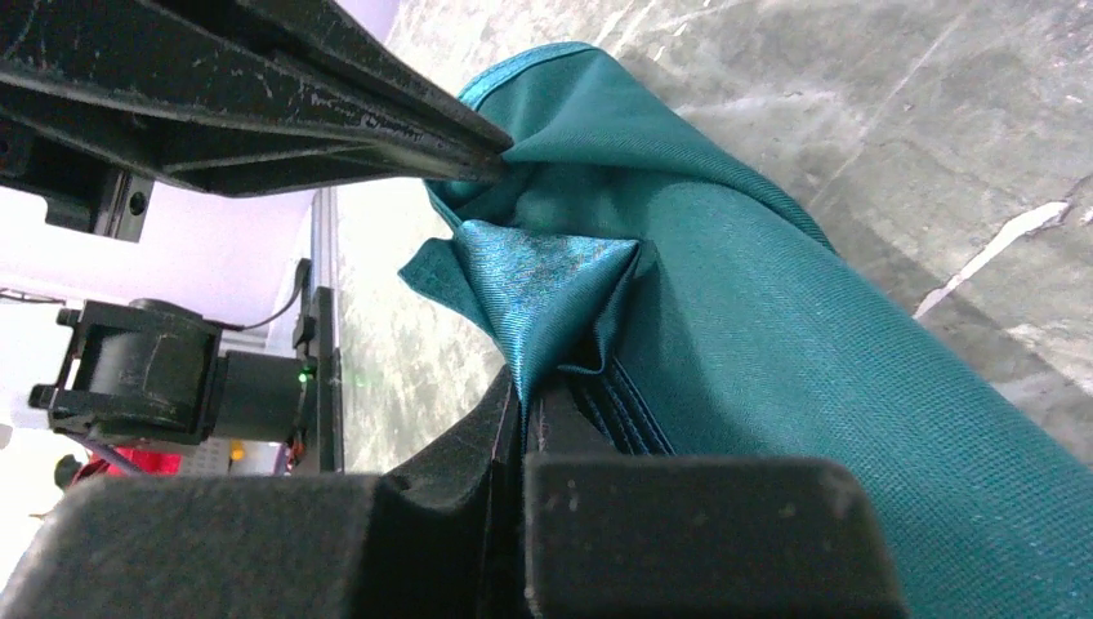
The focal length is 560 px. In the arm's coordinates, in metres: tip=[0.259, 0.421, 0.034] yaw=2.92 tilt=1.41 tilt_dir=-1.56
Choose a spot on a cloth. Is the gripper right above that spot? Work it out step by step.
Cloth: pixel (780, 366)
Where the gripper would land: (596, 389)
Gap right in the image ≈ 0.062 m
Gap up in the image ≈ -0.011 m (measured parallel to the ground, though from here the point appears above the landing spot)
Image right, in the arm's axes = (cos(yaw), sin(yaw)) = (cos(2.92), sin(2.92)) = (-0.976, 0.220)
Image up, in the arm's axes = (-sin(yaw), cos(yaw)) = (-0.220, -0.976)
Move = gap right * image right + gap up * image up = 0.062 * (-0.976, 0.220) + (-0.011) * (-0.220, -0.976) = (-0.058, 0.024) m
Target = tip + move = (0.259, 0.421) + (-0.058, 0.024) = (0.201, 0.445) m
Length of the move = sqrt((-0.058)^2 + 0.024^2) = 0.063 m
Lined up (within 0.02 m)? 0.063 >= 0.02, so no
